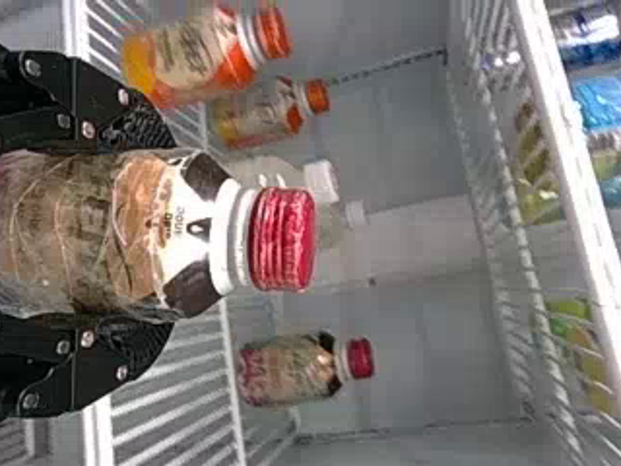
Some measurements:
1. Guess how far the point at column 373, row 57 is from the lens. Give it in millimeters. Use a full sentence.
From the viewpoint of this photo, the point at column 373, row 57 is 552 mm away.
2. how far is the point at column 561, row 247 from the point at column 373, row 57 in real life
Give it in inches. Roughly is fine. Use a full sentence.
Taking depth into account, the point at column 373, row 57 and the point at column 561, row 247 are 13 in apart.
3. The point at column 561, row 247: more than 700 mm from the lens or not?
no
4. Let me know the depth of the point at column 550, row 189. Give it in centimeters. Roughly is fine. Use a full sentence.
From the lens, the point at column 550, row 189 is about 27 cm away.
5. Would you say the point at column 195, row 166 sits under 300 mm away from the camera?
yes
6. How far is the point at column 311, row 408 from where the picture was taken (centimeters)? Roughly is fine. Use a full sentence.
From where the picture was taken, the point at column 311, row 408 is about 56 cm away.
